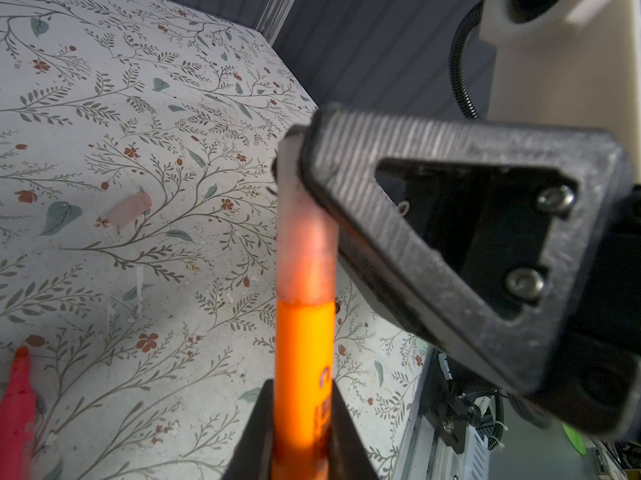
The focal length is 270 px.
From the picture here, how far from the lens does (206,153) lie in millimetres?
328

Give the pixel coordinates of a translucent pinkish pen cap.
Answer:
(305, 249)

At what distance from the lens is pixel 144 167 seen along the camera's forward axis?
0.261m

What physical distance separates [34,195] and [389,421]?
382 mm

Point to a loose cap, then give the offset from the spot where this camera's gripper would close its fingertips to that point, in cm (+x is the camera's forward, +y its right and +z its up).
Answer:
(128,209), offset (12.6, -15.9, 7.5)

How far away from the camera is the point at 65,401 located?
148 mm

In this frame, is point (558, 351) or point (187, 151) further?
point (187, 151)

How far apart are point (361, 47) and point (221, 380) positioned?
2.220 ft

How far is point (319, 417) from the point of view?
64mm

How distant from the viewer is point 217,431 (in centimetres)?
19.2

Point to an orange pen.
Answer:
(304, 365)

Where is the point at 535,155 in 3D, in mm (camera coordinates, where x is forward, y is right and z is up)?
(67, 50, 19)

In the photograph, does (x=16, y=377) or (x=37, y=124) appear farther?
(x=37, y=124)

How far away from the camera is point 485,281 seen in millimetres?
80

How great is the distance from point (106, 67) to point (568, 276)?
427 millimetres

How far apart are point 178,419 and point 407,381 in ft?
0.903

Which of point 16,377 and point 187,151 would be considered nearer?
point 16,377

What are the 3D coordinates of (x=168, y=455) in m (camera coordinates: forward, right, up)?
(0.168, -0.099, -0.132)

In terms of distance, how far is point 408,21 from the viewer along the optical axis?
1.851 feet

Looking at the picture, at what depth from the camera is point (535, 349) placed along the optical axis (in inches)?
2.87
